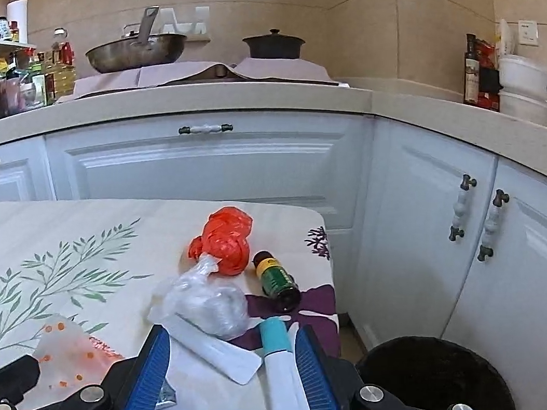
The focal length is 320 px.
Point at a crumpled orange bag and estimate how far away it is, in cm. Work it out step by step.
Position in the image: (223, 241)
Edges: (203, 227), (250, 253)
Size in the image = sqrt((250 - 203)^2 + (253 - 227)^2) = 54 px
True size: about 4.8 cm
Depth = focal length * true size / size in the image = 320 * 4.8 / 54 = 28.4 cm
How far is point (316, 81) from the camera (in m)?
0.687
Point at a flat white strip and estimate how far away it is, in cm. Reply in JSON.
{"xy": [216, 350], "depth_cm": 20.2}
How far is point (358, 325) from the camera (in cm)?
91.3
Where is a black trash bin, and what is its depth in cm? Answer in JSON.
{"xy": [439, 385], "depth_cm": 42.4}
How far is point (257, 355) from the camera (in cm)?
20.0
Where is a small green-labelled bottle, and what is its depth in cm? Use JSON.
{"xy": [276, 279], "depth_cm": 24.9}
